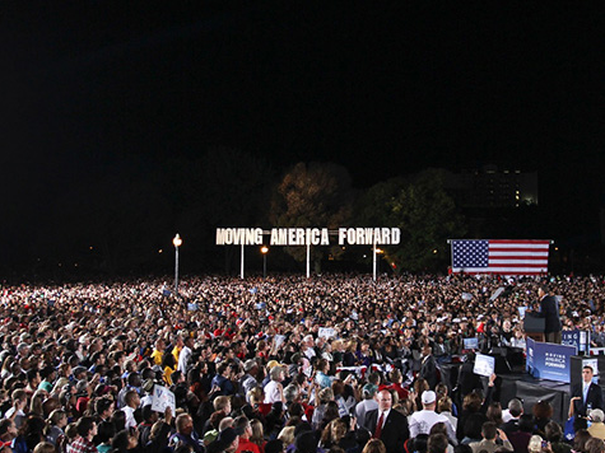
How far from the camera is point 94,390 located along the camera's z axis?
8.87 meters

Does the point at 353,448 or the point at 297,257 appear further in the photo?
the point at 297,257

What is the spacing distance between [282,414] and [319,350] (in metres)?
5.67

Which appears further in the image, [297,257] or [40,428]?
[297,257]

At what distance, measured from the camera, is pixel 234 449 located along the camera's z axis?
6.32m

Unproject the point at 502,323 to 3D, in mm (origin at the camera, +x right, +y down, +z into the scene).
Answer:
(5465, 2666, 18131)

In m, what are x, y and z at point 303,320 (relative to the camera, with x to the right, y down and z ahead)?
(0.05, 2.70, 19.54)

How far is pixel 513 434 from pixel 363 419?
1892mm

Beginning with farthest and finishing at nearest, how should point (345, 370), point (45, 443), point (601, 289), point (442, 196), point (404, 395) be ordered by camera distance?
point (442, 196) → point (601, 289) → point (345, 370) → point (404, 395) → point (45, 443)

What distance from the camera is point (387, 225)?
57.1m

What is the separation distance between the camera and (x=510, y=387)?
1301cm

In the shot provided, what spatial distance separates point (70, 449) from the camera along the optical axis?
6.51 metres

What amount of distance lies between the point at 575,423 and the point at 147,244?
57.6 metres

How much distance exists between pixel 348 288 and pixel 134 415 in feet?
83.8

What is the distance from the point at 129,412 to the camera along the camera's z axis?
26.1ft

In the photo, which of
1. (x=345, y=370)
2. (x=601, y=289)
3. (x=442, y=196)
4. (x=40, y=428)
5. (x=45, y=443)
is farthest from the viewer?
(x=442, y=196)

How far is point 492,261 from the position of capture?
31.7m

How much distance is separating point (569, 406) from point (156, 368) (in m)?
7.02

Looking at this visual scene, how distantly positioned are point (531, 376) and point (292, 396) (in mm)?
7020

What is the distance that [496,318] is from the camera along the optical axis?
19.0 m

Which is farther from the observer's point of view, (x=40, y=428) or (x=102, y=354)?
(x=102, y=354)

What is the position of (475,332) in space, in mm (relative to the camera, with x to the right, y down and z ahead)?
(4408, 2708, 16927)

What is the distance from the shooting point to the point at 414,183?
190 ft
